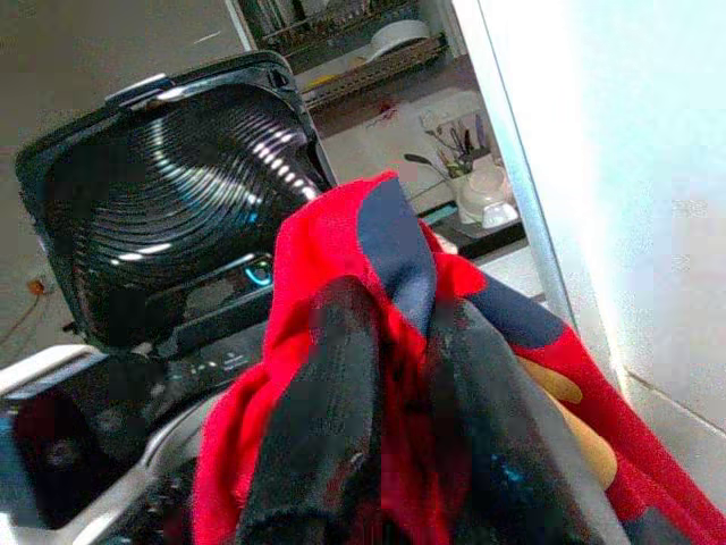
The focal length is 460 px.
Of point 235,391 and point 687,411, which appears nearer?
point 235,391

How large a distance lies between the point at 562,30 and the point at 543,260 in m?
0.149

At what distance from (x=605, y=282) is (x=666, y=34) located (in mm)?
136

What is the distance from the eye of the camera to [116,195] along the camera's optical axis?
0.666 m

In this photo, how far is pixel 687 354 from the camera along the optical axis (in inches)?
8.88

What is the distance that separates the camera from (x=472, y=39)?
27.8 cm

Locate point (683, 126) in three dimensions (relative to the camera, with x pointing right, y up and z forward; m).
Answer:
(0.120, 0.053, 0.171)

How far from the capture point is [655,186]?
0.638ft

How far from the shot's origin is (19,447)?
126 mm

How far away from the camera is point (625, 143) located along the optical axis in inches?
7.87

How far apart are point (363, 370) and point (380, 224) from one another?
0.036 meters

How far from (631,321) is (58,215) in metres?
0.727

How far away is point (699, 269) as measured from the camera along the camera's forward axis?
0.637 feet

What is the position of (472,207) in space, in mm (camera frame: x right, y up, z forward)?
(239, 132, 1007)

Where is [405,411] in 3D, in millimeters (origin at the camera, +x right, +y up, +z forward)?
(8, -26, 83)

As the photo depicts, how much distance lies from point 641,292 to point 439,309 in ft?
0.652

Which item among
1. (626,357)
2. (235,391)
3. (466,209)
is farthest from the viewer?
(466,209)

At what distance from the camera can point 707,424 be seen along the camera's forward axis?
236mm

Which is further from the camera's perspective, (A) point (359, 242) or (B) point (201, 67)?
(B) point (201, 67)

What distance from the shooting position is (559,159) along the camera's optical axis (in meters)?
0.248

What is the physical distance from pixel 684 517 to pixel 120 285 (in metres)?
0.748

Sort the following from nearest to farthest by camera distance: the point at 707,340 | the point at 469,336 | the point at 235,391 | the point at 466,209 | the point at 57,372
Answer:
the point at 469,336 < the point at 235,391 < the point at 57,372 < the point at 707,340 < the point at 466,209
